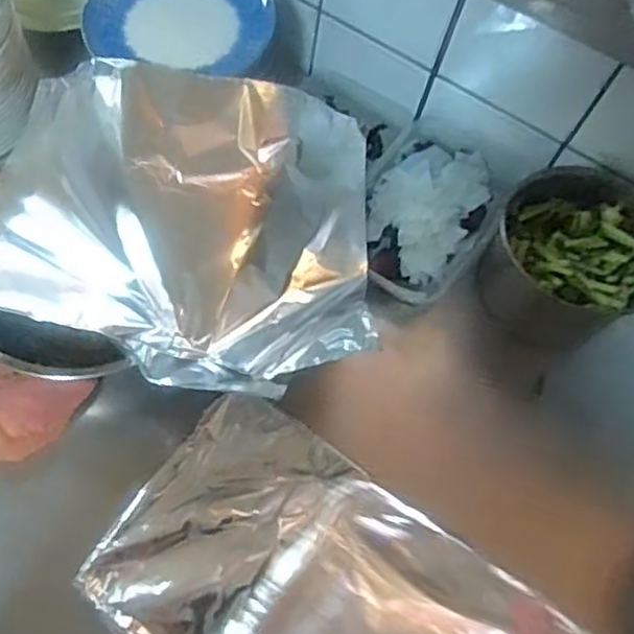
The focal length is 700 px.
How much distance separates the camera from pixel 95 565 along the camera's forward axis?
0.603m

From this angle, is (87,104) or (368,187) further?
(368,187)

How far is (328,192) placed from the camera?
72.0 cm

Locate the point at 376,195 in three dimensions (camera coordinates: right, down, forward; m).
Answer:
(0.059, -0.132, 0.767)

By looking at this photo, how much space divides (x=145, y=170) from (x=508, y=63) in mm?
379

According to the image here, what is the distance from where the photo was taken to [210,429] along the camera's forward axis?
0.664m

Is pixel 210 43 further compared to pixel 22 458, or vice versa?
pixel 210 43

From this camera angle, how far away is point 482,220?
2.495 feet

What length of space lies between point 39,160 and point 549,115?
52.8 cm

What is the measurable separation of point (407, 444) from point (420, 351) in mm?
96

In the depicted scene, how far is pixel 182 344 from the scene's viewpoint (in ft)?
1.986

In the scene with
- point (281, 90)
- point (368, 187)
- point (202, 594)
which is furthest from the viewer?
point (368, 187)

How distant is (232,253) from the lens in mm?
641

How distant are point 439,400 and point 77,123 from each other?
1.521 feet

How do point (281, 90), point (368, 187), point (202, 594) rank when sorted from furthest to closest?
point (368, 187) > point (281, 90) > point (202, 594)

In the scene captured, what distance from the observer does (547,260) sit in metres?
0.712

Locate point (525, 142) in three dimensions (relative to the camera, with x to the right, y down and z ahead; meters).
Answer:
(0.213, -0.187, 0.777)

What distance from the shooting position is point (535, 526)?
70.6cm

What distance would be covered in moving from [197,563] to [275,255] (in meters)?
0.288

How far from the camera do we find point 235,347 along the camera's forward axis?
2.022 ft

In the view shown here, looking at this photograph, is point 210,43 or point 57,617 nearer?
point 57,617

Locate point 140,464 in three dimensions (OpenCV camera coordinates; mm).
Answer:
(-187, 154, 720)

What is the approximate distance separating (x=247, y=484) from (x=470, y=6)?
51.5 centimetres
